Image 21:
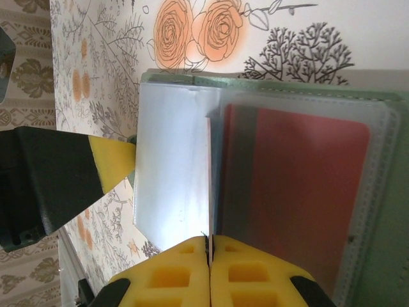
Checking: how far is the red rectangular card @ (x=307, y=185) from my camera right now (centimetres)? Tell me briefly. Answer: The camera is 8.4 cm from the red rectangular card @ (x=307, y=185).
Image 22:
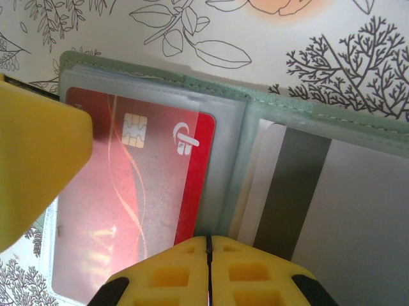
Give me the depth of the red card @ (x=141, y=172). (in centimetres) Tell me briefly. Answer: 8.8 cm.
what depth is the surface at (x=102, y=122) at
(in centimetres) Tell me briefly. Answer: Maybe 8.8 cm.
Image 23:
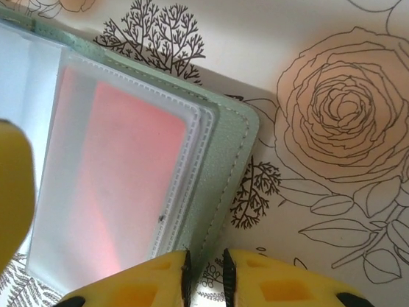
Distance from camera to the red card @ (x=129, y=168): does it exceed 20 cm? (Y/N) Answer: N
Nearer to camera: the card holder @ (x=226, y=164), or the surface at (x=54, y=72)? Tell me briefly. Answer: The card holder @ (x=226, y=164) is the nearer one.
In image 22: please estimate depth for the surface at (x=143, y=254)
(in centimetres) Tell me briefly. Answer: The depth is 9.4 cm.
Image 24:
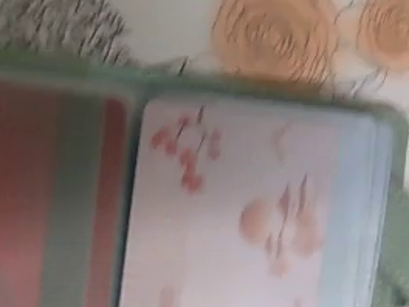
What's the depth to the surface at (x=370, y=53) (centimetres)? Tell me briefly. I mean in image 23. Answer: It's 7.0 cm away.
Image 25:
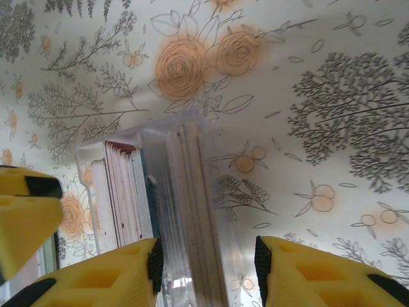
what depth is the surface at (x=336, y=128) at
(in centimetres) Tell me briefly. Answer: The surface at (x=336, y=128) sits about 13.0 cm away.
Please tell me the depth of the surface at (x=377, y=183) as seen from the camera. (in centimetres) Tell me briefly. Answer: The camera is 12.3 cm from the surface at (x=377, y=183).
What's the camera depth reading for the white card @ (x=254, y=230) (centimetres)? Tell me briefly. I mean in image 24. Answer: Depth: 17.3 cm.
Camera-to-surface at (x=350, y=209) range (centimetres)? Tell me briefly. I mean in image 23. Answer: Its depth is about 7.6 cm.
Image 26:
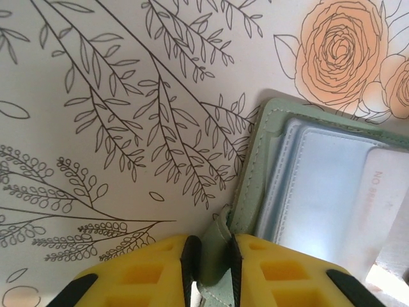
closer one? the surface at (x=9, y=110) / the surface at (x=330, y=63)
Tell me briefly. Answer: It's the surface at (x=9, y=110).
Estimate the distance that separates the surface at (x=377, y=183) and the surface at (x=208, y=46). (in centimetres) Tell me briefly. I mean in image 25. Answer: Estimated: 12.3 cm.
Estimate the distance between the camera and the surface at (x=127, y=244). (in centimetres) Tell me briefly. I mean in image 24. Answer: Maybe 16.3 cm.
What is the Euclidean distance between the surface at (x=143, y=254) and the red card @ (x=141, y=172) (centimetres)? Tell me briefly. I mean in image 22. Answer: It's about 3.2 cm.
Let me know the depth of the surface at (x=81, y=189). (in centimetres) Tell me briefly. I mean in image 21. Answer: 13.9 cm, roughly.
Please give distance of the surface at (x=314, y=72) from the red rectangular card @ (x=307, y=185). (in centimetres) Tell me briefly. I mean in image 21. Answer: Around 3.8 cm, point to point.
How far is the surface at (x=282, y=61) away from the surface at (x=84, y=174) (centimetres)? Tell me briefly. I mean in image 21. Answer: The distance is about 11.7 cm.
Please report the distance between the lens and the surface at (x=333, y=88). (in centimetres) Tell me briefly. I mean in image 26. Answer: About 9.3 cm from the camera.
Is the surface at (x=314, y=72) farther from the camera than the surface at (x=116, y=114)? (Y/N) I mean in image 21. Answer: N
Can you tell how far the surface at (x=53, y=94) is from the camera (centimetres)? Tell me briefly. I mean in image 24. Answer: I'd estimate 16.2 cm.
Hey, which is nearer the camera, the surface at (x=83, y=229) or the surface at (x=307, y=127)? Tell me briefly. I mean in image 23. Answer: The surface at (x=307, y=127) sits closer.
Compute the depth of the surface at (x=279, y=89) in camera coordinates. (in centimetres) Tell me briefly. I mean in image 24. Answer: It's about 18.1 cm away.
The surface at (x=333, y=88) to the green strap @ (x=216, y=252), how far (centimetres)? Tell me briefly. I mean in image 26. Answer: It comes to 7.4 cm.
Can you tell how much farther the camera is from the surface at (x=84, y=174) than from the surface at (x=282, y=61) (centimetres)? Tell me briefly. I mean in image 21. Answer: Approximately 4.9 cm.
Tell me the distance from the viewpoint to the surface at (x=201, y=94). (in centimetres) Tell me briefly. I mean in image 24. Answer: The camera is 17.1 cm from the surface at (x=201, y=94).
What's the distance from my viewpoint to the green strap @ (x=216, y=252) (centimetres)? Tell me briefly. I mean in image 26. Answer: Approximately 9.0 cm.
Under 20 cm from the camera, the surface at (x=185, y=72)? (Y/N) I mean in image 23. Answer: Y
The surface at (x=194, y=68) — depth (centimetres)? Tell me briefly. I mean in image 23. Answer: Roughly 9.0 cm.
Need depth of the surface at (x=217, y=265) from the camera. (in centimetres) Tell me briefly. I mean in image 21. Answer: The depth is 6.8 cm.
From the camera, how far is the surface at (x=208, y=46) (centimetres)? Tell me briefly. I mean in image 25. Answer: Estimated at 15.9 cm.
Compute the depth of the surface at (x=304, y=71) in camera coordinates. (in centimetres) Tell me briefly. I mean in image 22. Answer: 7.6 cm or so.
